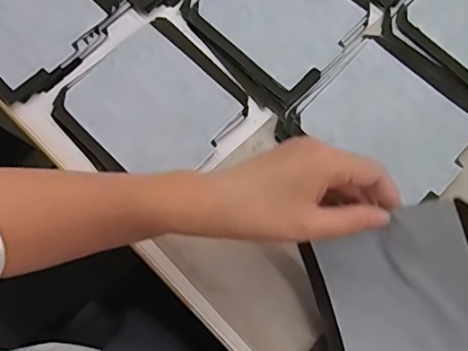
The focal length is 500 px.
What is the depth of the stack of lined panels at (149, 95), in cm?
43.6
